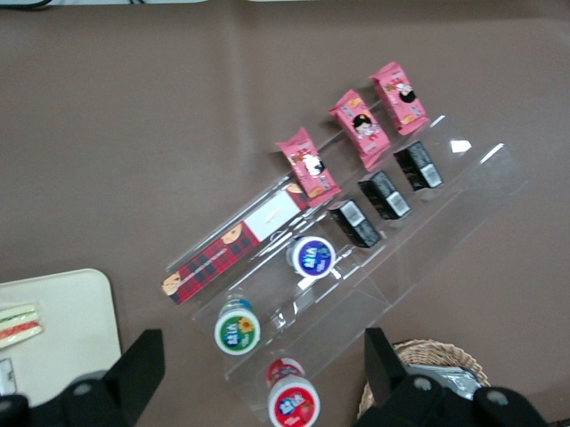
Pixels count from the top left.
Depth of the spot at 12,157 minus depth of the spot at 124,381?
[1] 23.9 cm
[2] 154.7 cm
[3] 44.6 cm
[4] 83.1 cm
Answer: 3
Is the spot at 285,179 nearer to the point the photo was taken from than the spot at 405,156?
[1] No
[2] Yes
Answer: 1
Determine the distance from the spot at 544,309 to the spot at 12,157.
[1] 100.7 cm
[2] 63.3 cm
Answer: 1
